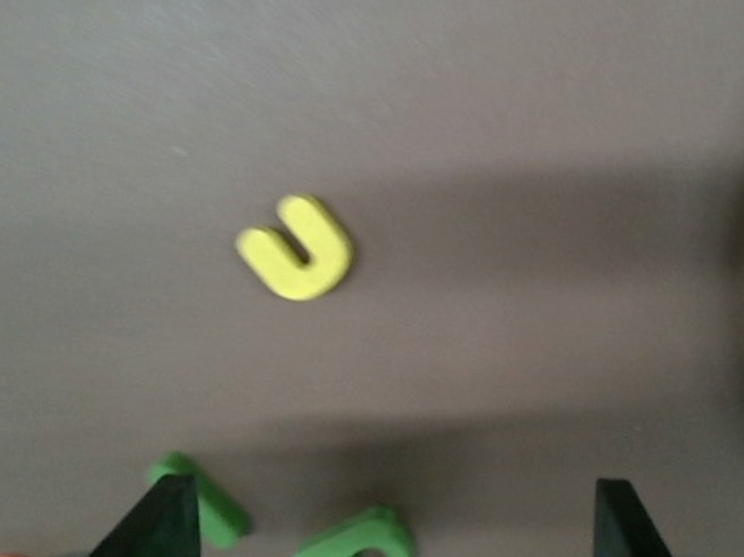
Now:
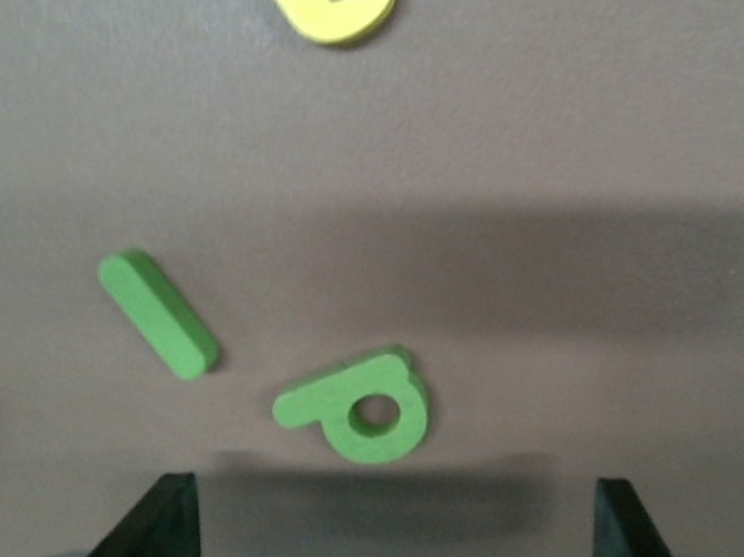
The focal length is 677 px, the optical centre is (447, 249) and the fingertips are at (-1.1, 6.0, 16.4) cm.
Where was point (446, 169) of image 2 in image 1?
[405, 379]
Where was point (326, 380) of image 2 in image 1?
[329, 540]
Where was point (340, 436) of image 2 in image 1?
out of view
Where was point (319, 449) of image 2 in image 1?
out of view
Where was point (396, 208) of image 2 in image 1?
[370, 409]
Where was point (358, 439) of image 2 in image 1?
out of view
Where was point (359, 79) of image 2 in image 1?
[330, 318]
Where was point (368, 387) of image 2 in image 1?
[362, 543]
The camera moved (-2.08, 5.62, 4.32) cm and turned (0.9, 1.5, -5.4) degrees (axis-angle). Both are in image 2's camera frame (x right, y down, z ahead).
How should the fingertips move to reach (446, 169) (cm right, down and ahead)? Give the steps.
In image 1: (405, 379)
Lens distortion: small
Corrected for the turn = (405, 379) rotated by (-0.9, -1.5, 5.4) degrees = (374, 385)
Shift in y = 385 - 169 = 216 px
Pixels from centre = 385 - 249 = 136 px
Depth = (focal length * move down - pixels from centre * move ahead) / shift = (677 * 5.62 - 136 * 4.32) / 216 = (3804.74 - 587.52) / 216 = 3217.22 / 216 = 14.9 cm
Right of the camera = (x - centre x) * depth / focal length = (446 - 447) * 14.9 / 677 = 0.0 cm
Down from the camera = (y - centre y) * depth / focal length = (169 - 249) * 14.9 / 677 = -1.8 cm
From the fingertips = (right, down, depth) - fingertips = (0.0, -1.8, 14.9) - (-1.1, 6.0, 16.4) = (1.1, -7.8, -1.5) cm
Between the fingers? no
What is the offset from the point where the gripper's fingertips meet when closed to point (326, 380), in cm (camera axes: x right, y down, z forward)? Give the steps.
In image 1: (329, 540)
Lens distortion: small
Corrected for the turn = (329, 540) rotated by (-0.9, -1.5, 5.4) degrees = (282, 541)
Shift in y = 541 - 380 = 161 px
Pixels from centre = 541 - 249 = 292 px
Depth = (focal length * move down - pixels from centre * move ahead) / shift = (677 * 5.62 - 292 * 4.32) / 161 = (3804.74 - 1261.44) / 161 = 2543.3 / 161 = 15.8 cm
Right of the camera = (x - centre x) * depth / focal length = (326 - 447) * 15.8 / 677 = -2.8 cm
Down from the camera = (y - centre y) * depth / focal length = (380 - 249) * 15.8 / 677 = 3.1 cm
From the fingertips = (right, down, depth) - fingertips = (-2.8, 3.1, 15.8) - (-1.1, 6.0, 16.4) = (-1.7, -2.9, -0.6) cm
Between the fingers? no
